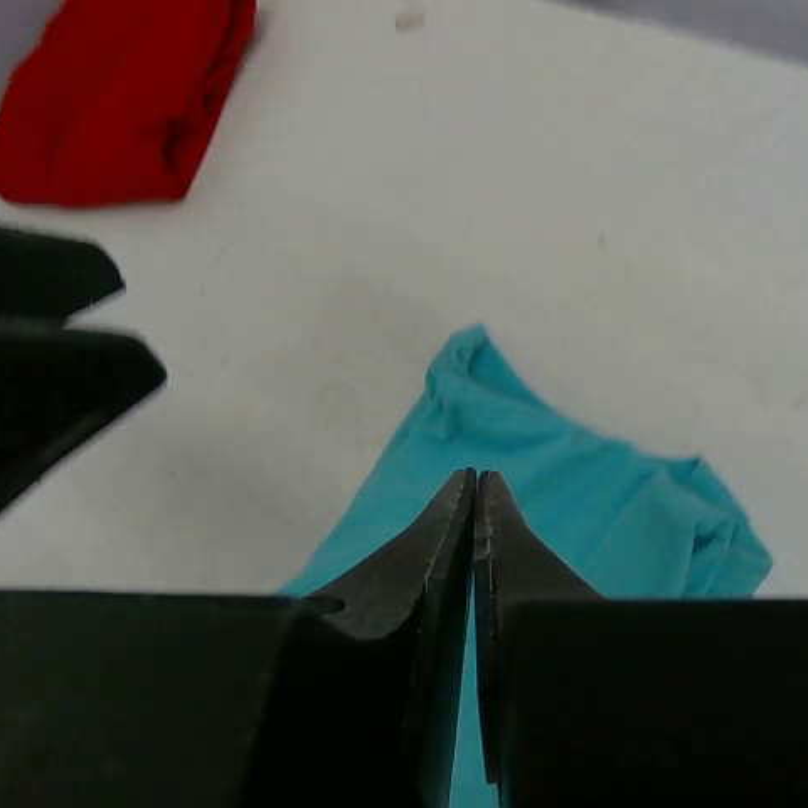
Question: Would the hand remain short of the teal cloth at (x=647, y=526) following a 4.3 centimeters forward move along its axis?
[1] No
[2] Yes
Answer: [2] Yes

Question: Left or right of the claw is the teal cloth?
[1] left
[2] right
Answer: [2] right

